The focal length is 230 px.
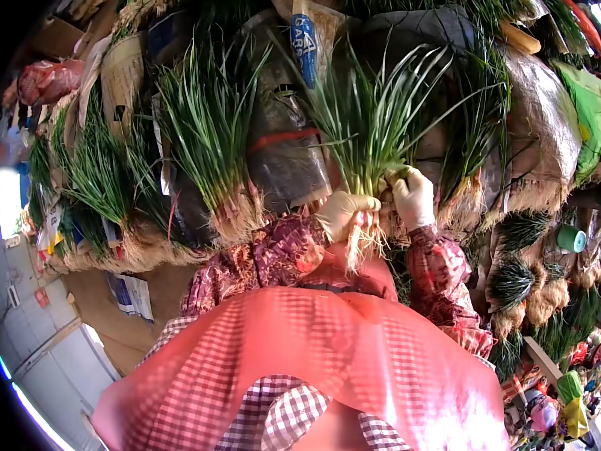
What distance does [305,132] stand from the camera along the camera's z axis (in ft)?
1.585

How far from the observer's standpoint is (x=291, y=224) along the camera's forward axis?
0.346 meters

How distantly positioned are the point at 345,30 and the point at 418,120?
0.294 m

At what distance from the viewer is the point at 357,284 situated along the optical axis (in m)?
0.404

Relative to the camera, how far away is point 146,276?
162.1cm

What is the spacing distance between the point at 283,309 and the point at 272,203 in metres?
0.357

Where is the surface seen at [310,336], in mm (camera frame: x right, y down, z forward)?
(8, 105, 201)

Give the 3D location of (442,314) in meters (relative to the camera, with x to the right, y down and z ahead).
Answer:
(0.220, 0.142, 0.294)

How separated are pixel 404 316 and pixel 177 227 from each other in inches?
25.49

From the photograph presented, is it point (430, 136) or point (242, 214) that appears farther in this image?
point (242, 214)

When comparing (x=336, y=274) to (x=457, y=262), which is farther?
(x=336, y=274)

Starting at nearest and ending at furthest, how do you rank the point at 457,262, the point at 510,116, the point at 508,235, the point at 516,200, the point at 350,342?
the point at 350,342 < the point at 457,262 < the point at 510,116 < the point at 516,200 < the point at 508,235

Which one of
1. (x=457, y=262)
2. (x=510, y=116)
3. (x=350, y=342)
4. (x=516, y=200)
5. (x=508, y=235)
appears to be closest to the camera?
(x=350, y=342)

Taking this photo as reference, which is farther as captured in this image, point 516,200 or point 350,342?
point 516,200

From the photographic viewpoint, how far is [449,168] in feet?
1.400

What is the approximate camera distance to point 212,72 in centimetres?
44.1

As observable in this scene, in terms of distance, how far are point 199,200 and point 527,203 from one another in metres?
0.911

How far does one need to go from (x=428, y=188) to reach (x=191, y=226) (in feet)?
1.857

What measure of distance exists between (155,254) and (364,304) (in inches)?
37.69

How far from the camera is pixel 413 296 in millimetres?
351

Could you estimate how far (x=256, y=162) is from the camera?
520mm

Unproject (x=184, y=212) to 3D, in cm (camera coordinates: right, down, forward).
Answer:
(-31.9, -3.4, 57.4)

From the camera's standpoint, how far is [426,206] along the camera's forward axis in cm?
33.0
